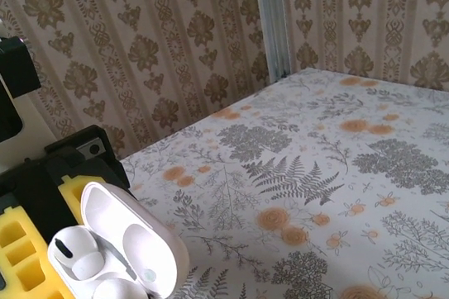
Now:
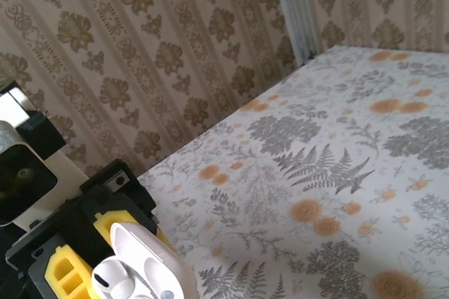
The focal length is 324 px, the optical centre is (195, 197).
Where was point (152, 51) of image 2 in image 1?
[127, 43]
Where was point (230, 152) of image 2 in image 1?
[197, 155]
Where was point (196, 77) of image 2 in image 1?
[169, 77]
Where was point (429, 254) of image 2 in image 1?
[397, 270]
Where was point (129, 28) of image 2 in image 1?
[105, 14]
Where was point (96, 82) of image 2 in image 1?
[61, 64]
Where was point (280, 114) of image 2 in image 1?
[252, 124]
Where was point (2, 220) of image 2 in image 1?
moved
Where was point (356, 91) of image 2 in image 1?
[327, 109]
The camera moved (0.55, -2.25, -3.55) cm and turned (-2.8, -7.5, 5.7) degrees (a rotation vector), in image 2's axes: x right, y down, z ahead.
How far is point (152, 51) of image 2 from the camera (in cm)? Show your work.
Match in image 1: (127, 43)
Lens distortion: small
With the camera's turn undone = (127, 43) rotated by (2.8, 7.5, -5.7) degrees = (154, 32)
Parallax in y = 32 - 51 = -19 px
Pixels from centre = 32 - 197 = -165 px
Depth = (focal length * move down - pixels from centre * move ahead) / parallax = (324 * (-2.25) - (-165) * (-3.55)) / (-19) = (-729 - 585.75) / (-19) = -1314.75 / (-19) = 69.2 cm
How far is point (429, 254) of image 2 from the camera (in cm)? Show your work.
Match in image 1: (397, 270)
Lens distortion: small
With the camera's turn undone = (397, 270) rotated by (2.8, 7.5, -5.7) degrees = (466, 236)
Parallax in x = 466 - 429 = 37 px
Pixels from centre = 466 - 195 = 271 px
Depth = (focal length * move right - pixels from centre * move ahead) / parallax = (324 * 0.55 - 271 * (-3.55)) / 37 = (178.2 - (-962.05)) / 37 = 1140.25 / 37 = 30.8 cm
